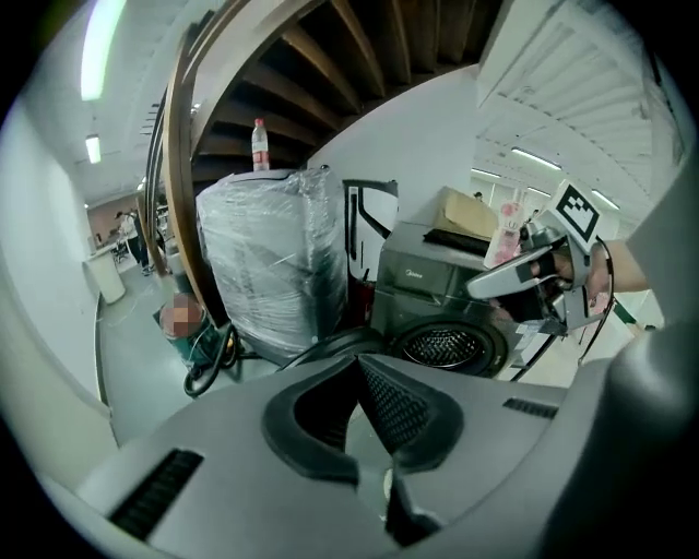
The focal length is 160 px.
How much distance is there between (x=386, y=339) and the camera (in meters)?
0.584

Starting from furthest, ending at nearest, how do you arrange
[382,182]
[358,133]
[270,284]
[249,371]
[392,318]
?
1. [358,133]
2. [382,182]
3. [249,371]
4. [270,284]
5. [392,318]

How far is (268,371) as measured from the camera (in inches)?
35.67

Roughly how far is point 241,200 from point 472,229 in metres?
1.285

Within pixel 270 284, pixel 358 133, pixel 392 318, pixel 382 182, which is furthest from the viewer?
pixel 358 133

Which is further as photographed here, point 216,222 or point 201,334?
point 201,334

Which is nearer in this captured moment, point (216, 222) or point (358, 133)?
point (216, 222)

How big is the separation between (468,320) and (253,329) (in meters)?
0.964

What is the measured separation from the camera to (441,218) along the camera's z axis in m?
1.027

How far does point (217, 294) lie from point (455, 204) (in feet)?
6.236

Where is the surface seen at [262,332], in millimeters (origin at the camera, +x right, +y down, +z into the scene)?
(-466, 293, 782)

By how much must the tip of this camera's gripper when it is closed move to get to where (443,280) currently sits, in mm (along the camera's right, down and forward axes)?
(244, -45, 303)

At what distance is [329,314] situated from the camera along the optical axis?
2.793ft

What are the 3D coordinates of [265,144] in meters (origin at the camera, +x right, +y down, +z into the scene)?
(-0.352, -0.548, 0.526)

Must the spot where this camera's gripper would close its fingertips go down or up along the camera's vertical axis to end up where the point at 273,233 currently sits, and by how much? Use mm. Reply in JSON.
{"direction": "up", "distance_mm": 214}

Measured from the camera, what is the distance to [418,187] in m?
1.464

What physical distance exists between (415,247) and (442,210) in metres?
0.844

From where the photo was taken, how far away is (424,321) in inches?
19.25

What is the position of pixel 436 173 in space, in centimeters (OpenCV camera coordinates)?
(83.2, -102.0, 135.0)

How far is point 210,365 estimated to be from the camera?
31.57 inches

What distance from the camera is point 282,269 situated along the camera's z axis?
2.024 ft

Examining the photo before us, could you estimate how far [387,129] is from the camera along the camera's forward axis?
124.0 centimetres

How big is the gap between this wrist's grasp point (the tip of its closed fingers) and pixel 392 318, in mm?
450

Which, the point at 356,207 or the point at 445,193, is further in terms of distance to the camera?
the point at 445,193

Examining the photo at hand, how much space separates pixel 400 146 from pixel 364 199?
0.769 m

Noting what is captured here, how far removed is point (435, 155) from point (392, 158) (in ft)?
1.368

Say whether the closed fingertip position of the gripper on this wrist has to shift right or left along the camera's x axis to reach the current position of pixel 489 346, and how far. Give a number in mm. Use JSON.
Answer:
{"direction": "right", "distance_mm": 474}
